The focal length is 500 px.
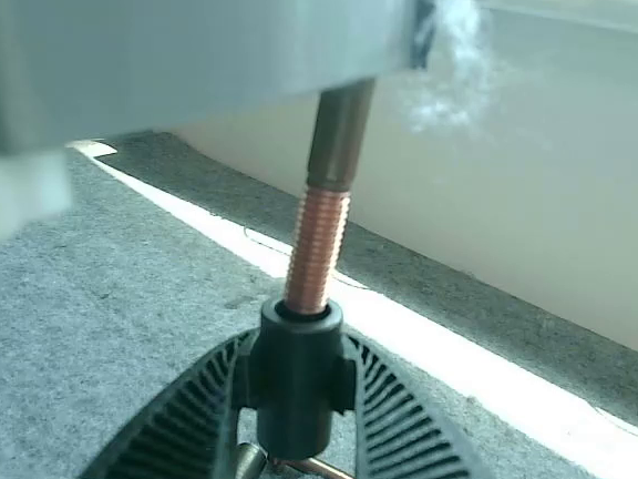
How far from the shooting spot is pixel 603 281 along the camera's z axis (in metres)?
0.436

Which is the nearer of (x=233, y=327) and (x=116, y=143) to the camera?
(x=233, y=327)

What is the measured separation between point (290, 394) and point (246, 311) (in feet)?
0.914

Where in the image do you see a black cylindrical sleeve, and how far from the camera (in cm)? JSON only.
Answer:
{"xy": [296, 393], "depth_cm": 11.6}

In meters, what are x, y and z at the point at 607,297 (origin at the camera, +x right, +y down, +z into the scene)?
(0.254, 0.051, 0.437)

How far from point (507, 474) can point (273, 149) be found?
1.524 ft

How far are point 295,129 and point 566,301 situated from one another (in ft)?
1.162

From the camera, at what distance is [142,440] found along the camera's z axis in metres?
0.084

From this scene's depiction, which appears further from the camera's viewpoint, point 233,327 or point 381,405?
point 233,327

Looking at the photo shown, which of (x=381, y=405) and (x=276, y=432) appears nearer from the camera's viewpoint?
(x=381, y=405)

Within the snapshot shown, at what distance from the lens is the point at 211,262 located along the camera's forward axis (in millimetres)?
451

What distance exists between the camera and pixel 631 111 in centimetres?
39.3

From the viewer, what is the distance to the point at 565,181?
1.432 feet

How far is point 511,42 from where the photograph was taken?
0.436 metres

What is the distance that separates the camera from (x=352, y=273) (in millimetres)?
474

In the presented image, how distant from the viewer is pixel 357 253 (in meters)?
0.513

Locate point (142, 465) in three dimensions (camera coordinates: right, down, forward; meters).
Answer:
(-0.028, 0.036, 0.080)

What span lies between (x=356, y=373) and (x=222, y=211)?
0.463 m
